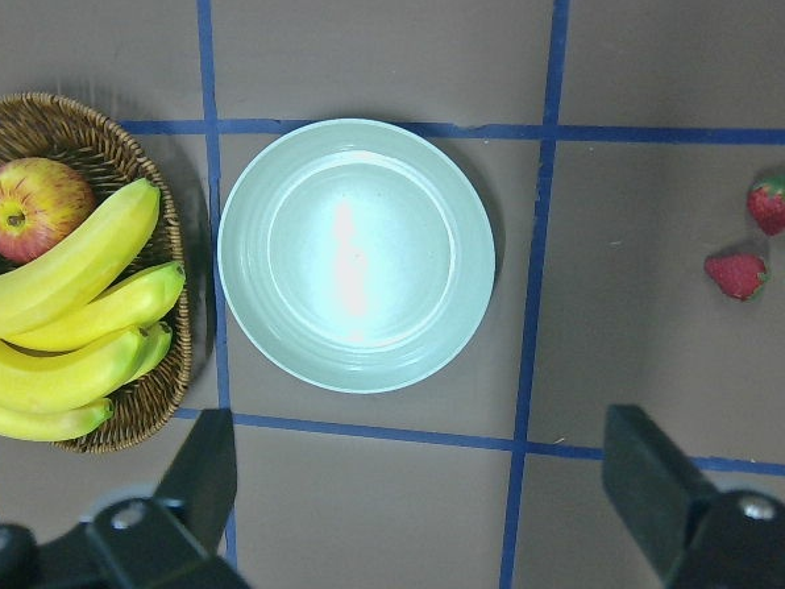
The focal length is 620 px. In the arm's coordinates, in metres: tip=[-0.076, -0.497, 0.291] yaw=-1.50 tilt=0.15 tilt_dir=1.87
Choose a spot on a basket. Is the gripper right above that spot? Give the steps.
Basket: at (23, 124)
Where the gripper would land: (457, 231)
Gap right in the image ~ -0.312 m
Gap up in the image ~ 0.078 m
Image right, in the arm's axes = (cos(yaw), sin(yaw)) = (cos(-1.50), sin(-1.50)) = (0.071, -0.997)
Image up, in the arm's axes = (-sin(yaw), cos(yaw)) = (0.997, 0.071)
Move = gap right * image right + gap up * image up = -0.312 * (0.071, -0.997) + 0.078 * (0.997, 0.071) = (0.056, 0.317) m
New position = tip + move = (-0.076, -0.497) + (0.056, 0.317) = (-0.020, -0.180) m
Length of the move = sqrt(0.056**2 + 0.317**2) = 0.322 m
Lined up (within 0.02 m)? 0.322 >= 0.02, so no
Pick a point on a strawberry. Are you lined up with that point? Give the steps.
Strawberry: at (739, 273)
Where the gripper would land: (457, 231)
Gap right in the image ~ 0.180 m
Gap up in the image ~ -0.023 m
Image right, in the arm's axes = (cos(yaw), sin(yaw)) = (cos(-1.50), sin(-1.50)) = (0.071, -0.997)
Image up, in the arm's axes = (-sin(yaw), cos(yaw)) = (0.997, 0.071)
Move = gap right * image right + gap up * image up = 0.180 * (0.071, -0.997) + (-0.023) * (0.997, 0.071) = (-0.010, -0.181) m
New position = tip + move = (-0.076, -0.497) + (-0.010, -0.181) = (-0.086, -0.678) m
Length of the move = sqrt((-0.010)**2 + (-0.181)**2) = 0.181 m
Lined up (within 0.02 m)? 0.181 >= 0.02, so no
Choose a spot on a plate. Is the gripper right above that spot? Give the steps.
Plate: at (356, 252)
Where the gripper would land: (457, 231)
Gap right in the image ~ -0.072 m
Gap up in the image ~ -0.017 m
Image right, in the arm's axes = (cos(yaw), sin(yaw)) = (cos(-1.50), sin(-1.50)) = (0.071, -0.997)
Image up, in the arm's axes = (-sin(yaw), cos(yaw)) = (0.997, 0.071)
Move = gap right * image right + gap up * image up = -0.072 * (0.071, -0.997) + (-0.017) * (0.997, 0.071) = (-0.022, 0.071) m
New position = tip + move = (-0.076, -0.497) + (-0.022, 0.071) = (-0.098, -0.426) m
Length of the move = sqrt((-0.022)**2 + 0.071**2) = 0.074 m
Lined up (within 0.02 m)? 0.074 >= 0.02, so no
